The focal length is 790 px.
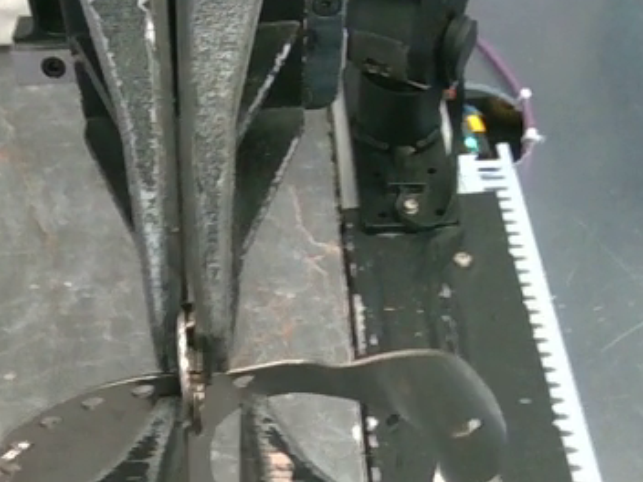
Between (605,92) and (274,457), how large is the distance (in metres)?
0.621

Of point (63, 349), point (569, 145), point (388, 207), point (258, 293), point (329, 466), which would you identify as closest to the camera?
point (329, 466)

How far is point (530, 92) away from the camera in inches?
25.92

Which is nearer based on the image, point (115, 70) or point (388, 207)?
point (115, 70)

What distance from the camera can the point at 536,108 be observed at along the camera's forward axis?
0.657 m

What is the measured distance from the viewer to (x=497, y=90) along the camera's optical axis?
66.9 cm

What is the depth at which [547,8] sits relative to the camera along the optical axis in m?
0.737

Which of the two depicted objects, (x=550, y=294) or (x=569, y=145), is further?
(x=569, y=145)

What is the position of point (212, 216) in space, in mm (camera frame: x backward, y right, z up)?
(-130, -18, 4)

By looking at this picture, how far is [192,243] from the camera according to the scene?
0.427 ft

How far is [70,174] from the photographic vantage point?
23.84 inches

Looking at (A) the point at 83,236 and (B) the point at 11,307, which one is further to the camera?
(A) the point at 83,236

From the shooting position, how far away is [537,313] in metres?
0.533

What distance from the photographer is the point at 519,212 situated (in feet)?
1.929

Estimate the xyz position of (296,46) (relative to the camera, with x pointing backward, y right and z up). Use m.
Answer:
(-0.178, -0.006, 0.042)

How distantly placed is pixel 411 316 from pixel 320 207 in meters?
0.113

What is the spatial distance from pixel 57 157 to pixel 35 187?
0.033m

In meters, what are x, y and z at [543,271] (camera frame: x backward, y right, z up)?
(-0.555, 0.147, -0.022)

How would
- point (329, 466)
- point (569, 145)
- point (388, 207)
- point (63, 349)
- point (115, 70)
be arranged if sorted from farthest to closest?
point (569, 145) > point (388, 207) > point (63, 349) > point (329, 466) > point (115, 70)

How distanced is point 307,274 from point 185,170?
421mm

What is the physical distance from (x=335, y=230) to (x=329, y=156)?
7.4 centimetres

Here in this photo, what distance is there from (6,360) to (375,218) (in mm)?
273

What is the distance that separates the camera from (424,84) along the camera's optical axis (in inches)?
21.61
